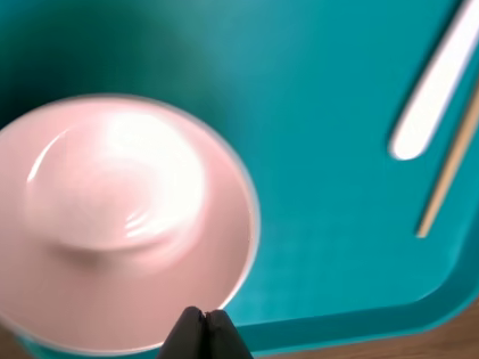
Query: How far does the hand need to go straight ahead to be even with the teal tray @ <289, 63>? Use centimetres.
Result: 11.7 centimetres
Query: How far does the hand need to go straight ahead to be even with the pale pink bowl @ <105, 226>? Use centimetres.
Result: 8.5 centimetres
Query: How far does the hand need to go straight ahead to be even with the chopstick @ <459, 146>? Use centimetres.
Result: 13.1 centimetres
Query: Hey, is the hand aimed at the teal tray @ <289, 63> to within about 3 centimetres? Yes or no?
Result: no
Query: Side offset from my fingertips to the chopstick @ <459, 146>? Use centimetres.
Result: 14.6 centimetres right
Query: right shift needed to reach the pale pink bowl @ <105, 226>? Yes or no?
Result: no
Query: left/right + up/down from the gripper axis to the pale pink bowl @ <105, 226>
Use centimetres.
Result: 4.9 centimetres left and 2.2 centimetres down
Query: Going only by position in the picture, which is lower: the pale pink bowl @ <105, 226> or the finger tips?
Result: the finger tips
